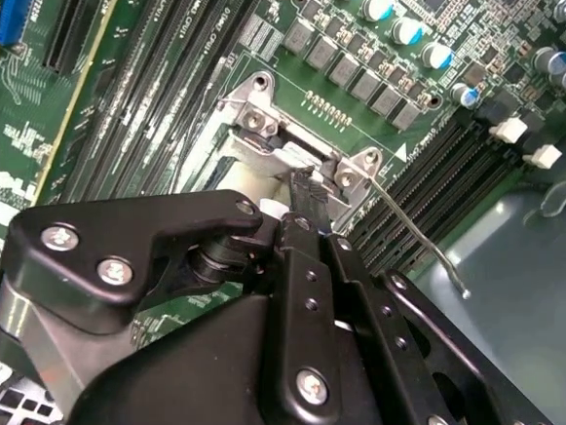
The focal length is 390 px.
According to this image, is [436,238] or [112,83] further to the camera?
[436,238]

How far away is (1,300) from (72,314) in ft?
0.055

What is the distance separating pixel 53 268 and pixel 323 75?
11.9cm

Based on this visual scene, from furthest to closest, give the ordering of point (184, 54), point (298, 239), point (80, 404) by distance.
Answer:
point (184, 54)
point (298, 239)
point (80, 404)

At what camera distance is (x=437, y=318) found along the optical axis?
113 mm

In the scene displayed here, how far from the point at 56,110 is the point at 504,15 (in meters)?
0.174

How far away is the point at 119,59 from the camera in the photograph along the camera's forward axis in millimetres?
136

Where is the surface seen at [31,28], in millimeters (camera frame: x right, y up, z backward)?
(-92, 67, -138)

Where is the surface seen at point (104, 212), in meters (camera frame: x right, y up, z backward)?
(-0.039, 0.000, -0.083)

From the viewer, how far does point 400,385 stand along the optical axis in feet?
0.243

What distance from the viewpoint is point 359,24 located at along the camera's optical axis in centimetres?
14.1

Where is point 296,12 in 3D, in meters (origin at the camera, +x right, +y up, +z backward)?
(0.005, 0.072, -0.138)

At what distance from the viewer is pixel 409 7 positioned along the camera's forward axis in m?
0.139

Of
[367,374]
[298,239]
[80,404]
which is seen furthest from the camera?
[298,239]

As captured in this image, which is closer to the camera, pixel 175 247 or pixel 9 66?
pixel 175 247

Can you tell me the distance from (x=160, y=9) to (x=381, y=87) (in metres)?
0.085

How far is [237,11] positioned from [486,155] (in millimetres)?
115

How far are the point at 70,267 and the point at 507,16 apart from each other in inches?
6.36

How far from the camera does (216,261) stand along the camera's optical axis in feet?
0.366

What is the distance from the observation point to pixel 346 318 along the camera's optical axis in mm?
102

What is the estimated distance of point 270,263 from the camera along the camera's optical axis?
11.6 cm

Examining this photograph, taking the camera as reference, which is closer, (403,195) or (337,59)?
(337,59)

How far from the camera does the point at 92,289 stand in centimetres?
6.4
